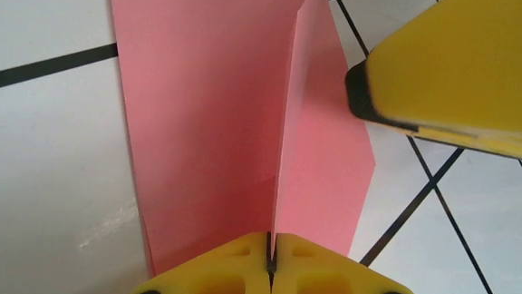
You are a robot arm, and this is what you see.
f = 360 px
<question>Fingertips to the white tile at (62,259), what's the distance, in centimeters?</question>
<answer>4.9 cm</answer>
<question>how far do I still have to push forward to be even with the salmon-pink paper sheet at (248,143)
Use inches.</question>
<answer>1.2 in</answer>
